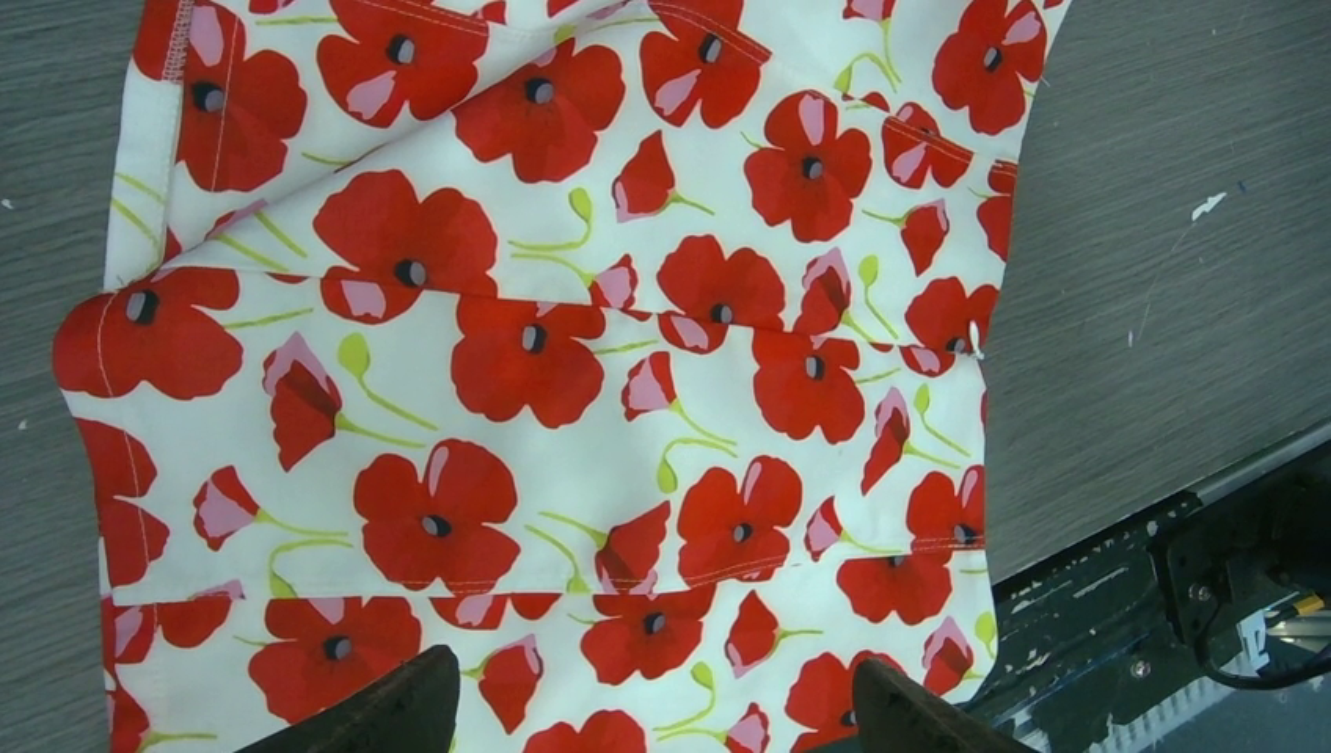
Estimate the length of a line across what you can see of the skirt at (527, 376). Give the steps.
True size ≈ 38.7 cm
Endpoints: (55, 376), (981, 376)
Apparent size = 981 - 55 = 926 px
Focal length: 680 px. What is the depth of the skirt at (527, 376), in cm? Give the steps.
Depth = focal length × true size / apparent size = 680 × 38.7 / 926 = 28.4 cm
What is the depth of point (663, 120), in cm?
27.4
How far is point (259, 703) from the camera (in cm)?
24.9
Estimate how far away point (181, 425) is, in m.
0.231
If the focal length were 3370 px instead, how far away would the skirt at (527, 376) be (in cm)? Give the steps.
Depth = focal length × true size / apparent size = 3370 × 38.7 / 926 = 140.8 cm
